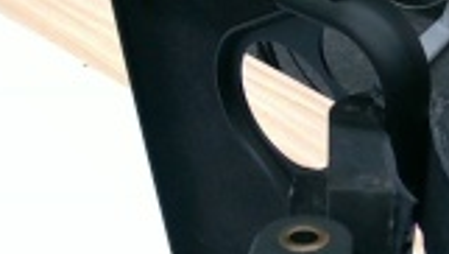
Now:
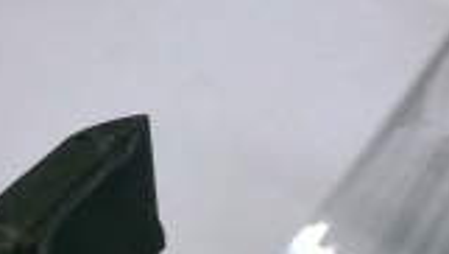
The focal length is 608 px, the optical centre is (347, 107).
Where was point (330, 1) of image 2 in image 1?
[100, 153]
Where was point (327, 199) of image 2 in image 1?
out of view
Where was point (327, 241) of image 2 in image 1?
out of view
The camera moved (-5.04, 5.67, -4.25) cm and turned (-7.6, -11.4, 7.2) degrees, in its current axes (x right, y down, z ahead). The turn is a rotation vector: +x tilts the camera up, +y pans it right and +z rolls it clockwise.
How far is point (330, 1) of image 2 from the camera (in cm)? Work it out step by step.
In image 1: (100, 153)
Lens distortion: small
Without the rotation = (100, 153) rotated by (7.6, 11.4, -7.2) degrees = (235, 93)
Parallax in x = 235 - 330 = -95 px
Pixels from centre = 235 - 347 = -112 px
Depth = (focal length · move right - pixels from centre · move ahead) / parallax = (608 · (-5.04) - (-112) · (-4.25)) / (-95) = (-3064.32 - 476) / (-95) = -3540.32 / (-95) = 37.3 cm
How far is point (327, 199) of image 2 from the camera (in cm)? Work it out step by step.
In image 1: out of view, so can't triangulate
Estimated depth ≈ 26.8 cm
